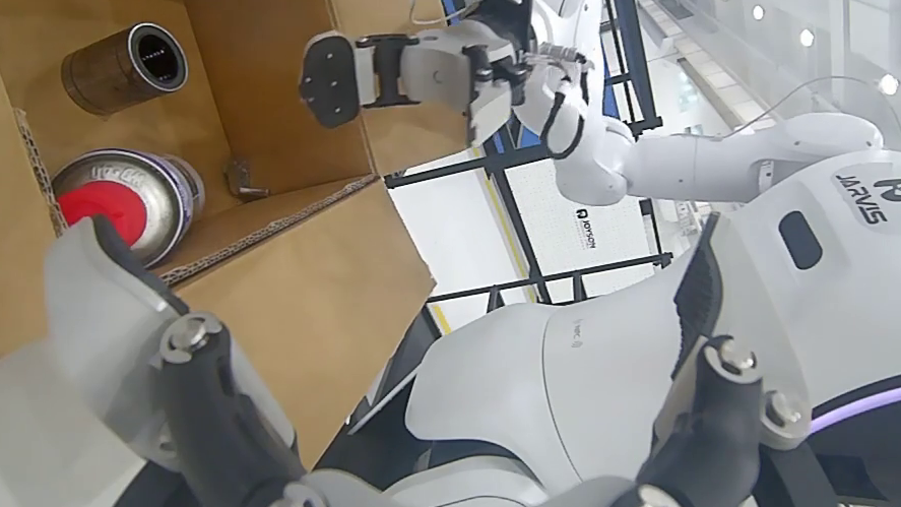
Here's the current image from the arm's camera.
In this gripper camera view, is the metal cylinder @ (138, 64) narrow enough to fit between fingers that open to 0.09 meters?
Answer: yes
Which direction must the metal cylinder @ (138, 64) be moved, horizontally, to be centred in the photograph?
Answer: right
